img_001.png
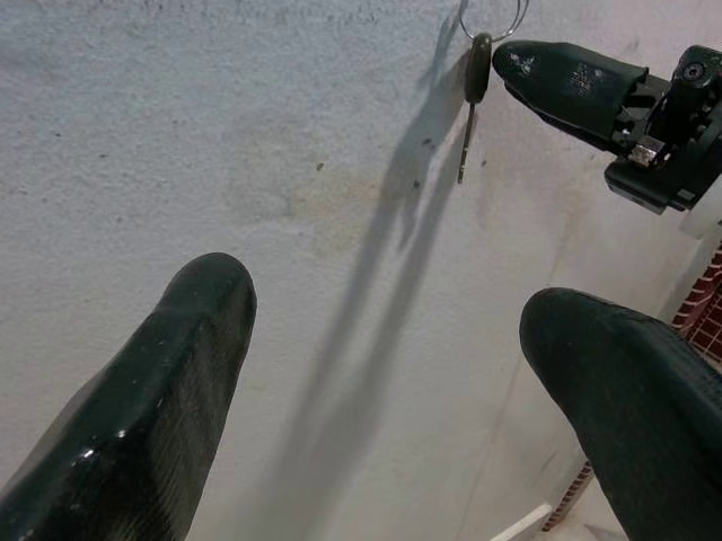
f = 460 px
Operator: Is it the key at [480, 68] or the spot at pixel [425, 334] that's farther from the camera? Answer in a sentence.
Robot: In this photo, of the key at [480, 68] and the spot at pixel [425, 334], the more distant one is the spot at pixel [425, 334].
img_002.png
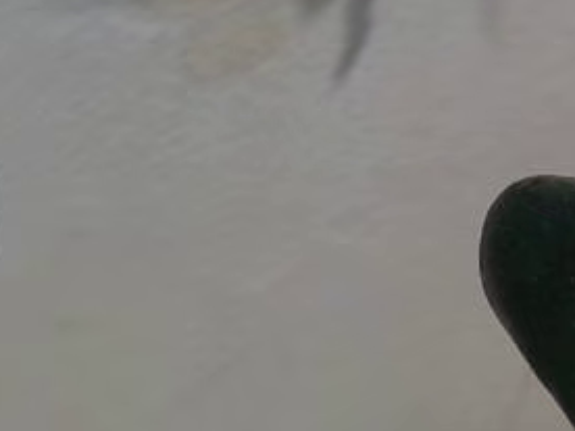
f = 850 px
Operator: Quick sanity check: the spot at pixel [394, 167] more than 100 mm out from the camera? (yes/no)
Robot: yes
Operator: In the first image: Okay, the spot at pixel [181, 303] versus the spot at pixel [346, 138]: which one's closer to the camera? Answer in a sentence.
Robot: Comparing the spot at pixel [181, 303] and the spot at pixel [346, 138], the smaller distance from the camera belongs to the spot at pixel [181, 303].
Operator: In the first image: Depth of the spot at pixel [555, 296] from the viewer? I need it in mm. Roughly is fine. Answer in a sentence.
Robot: From the lens, the spot at pixel [555, 296] is about 97 mm away.
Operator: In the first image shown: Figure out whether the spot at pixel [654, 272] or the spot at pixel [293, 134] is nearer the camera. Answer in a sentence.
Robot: In the comparison between the spot at pixel [293, 134] and the spot at pixel [654, 272], the closer to the camera is the spot at pixel [293, 134].
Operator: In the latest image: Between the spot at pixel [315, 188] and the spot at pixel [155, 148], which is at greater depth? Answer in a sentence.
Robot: Depth comparison of the spot at pixel [315, 188] and the spot at pixel [155, 148]: the farther is the spot at pixel [315, 188].
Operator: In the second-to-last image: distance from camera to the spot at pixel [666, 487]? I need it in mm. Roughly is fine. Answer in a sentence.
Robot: The spot at pixel [666, 487] is at a depth of 63 mm.
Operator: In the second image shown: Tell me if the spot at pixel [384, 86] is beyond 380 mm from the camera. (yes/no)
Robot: no
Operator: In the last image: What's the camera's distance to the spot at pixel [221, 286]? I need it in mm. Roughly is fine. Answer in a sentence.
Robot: The estimated depth of the spot at pixel [221, 286] from the camera is 320 mm.
